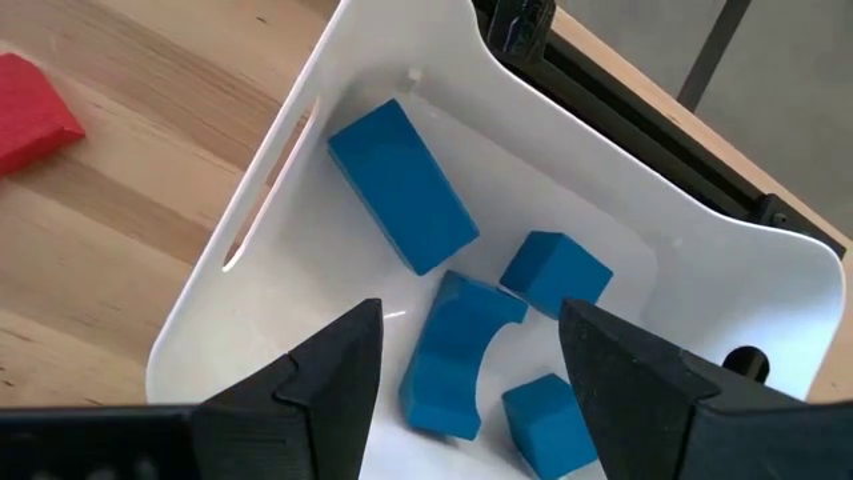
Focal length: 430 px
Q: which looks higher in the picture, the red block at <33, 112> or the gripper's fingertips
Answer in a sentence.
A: The red block at <33, 112> is higher in the picture.
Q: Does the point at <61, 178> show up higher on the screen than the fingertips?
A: Yes.
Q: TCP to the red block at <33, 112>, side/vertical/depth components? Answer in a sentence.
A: Reaching the red block at <33, 112> means the fingers travel 6 inches to the left, 2 inches up and 2 inches forward.
